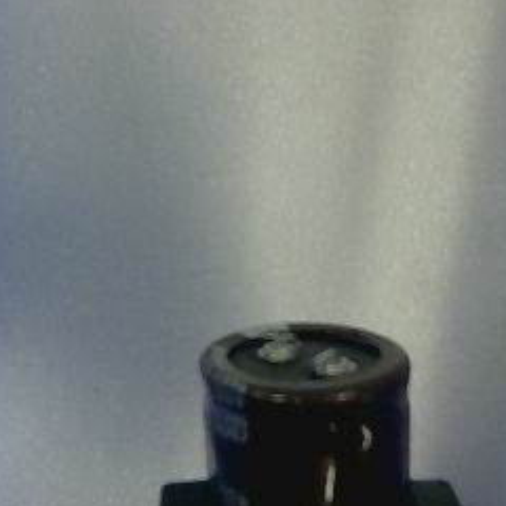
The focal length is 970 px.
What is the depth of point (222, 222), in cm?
19.3
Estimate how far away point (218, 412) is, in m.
0.137
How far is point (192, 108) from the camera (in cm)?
19.0
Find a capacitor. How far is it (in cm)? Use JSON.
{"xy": [304, 403], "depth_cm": 13.1}
